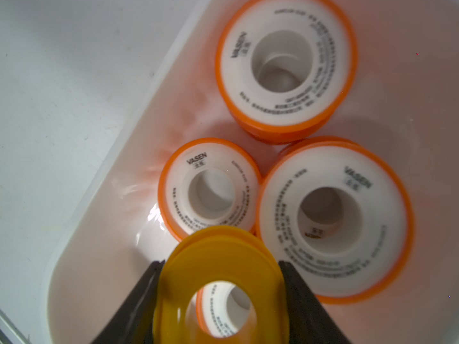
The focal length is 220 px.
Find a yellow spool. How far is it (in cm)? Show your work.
Pixel: (226, 255)
Edge pixels: (158, 285), (284, 285)
Span in pixels = 284 - 158 = 126 px
Physical span ≈ 4.7 cm
Depth = focal length * physical span / span in pixels = 220 * 4.7 / 126 = 8.2 cm
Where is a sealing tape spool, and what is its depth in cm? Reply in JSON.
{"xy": [286, 59], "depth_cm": 12.9}
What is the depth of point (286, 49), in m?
0.122
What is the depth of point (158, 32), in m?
0.177
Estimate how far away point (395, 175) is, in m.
0.102
